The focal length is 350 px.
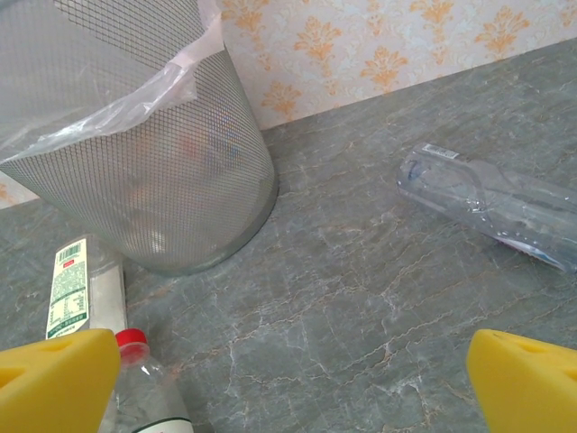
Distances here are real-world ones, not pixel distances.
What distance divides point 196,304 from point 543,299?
1.006ft

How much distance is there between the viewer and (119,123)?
9.05 inches

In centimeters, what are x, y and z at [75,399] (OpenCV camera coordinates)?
(-4.8, 4.1, 7.7)

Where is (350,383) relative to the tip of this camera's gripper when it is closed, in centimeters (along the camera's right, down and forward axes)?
(4.4, 9.5, 17.4)

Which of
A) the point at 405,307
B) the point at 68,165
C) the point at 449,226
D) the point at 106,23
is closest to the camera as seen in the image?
the point at 106,23

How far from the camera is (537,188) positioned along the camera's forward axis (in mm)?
259

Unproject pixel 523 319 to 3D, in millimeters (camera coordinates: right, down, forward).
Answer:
(169, 78, 255)

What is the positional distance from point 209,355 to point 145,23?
27.2cm

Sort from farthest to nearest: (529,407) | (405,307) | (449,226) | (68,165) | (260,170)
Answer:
(260,170) > (449,226) > (405,307) > (68,165) > (529,407)

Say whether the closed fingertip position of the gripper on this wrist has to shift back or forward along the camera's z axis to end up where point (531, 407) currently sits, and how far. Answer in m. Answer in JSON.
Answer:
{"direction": "back", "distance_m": 0.022}

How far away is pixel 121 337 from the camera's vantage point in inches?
12.23

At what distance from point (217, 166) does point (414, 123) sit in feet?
0.811

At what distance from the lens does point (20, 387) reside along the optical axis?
63mm

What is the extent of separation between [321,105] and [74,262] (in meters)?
0.366

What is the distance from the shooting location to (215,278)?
37.8 cm

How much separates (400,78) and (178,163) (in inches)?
12.84

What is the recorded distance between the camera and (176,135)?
28.6 centimetres

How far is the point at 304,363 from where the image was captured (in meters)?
0.289

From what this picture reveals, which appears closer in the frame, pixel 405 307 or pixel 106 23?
pixel 106 23

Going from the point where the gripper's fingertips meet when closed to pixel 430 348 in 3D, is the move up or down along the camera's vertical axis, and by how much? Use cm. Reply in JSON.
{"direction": "down", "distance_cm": 6.7}

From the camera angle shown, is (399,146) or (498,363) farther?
(399,146)

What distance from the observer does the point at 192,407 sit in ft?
0.977

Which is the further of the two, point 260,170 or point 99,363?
point 260,170

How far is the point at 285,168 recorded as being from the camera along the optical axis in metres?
0.454

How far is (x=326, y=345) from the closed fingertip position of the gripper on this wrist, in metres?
0.214

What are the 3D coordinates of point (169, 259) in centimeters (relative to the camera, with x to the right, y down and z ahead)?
(-12.9, 4.8, 36.8)

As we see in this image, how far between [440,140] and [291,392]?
302mm
